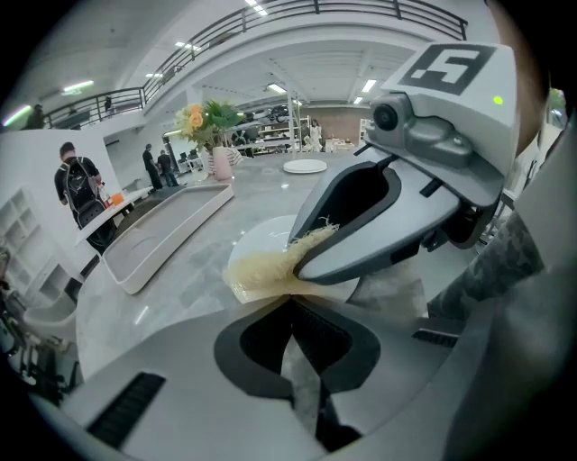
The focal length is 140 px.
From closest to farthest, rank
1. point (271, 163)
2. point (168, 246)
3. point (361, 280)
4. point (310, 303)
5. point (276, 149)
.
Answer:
1. point (310, 303)
2. point (361, 280)
3. point (168, 246)
4. point (271, 163)
5. point (276, 149)

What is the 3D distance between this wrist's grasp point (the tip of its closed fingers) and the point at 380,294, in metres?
0.085

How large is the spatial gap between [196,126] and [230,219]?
338 millimetres

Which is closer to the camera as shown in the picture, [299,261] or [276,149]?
[299,261]

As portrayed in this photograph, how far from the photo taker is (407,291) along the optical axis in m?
0.109

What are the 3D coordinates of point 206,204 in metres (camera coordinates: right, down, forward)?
(-0.168, -0.049, 0.252)

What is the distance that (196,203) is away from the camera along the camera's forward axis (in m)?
0.309

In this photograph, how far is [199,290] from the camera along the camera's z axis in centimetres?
13.6

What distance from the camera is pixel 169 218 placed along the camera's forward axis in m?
0.265

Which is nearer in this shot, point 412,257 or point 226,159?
point 412,257

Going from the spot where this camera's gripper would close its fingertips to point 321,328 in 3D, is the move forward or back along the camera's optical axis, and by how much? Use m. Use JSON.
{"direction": "back", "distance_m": 0.057}

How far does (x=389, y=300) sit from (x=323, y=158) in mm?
657

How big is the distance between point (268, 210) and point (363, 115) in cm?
631.3

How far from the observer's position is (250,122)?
2064 millimetres

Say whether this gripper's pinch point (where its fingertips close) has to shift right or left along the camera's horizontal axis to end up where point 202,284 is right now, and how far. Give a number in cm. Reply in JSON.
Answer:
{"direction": "left", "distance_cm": 11.3}

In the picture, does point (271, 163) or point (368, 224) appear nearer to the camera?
point (368, 224)

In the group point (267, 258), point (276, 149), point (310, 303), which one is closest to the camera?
point (310, 303)

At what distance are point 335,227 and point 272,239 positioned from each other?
0.098 metres

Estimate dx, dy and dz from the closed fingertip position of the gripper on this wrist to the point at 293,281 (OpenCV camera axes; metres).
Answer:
(-0.005, -0.015, -0.015)

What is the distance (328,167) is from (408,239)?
47.7 centimetres

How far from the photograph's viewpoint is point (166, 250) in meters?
0.173

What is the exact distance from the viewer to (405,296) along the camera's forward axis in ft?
0.345

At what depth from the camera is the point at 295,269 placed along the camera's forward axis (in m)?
0.102

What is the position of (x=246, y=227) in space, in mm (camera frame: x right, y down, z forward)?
(-71, -3, 224)

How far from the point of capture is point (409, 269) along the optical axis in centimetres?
12.7

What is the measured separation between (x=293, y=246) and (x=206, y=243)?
16.6cm

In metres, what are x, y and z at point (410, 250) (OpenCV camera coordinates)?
(0.076, 0.014, 0.068)
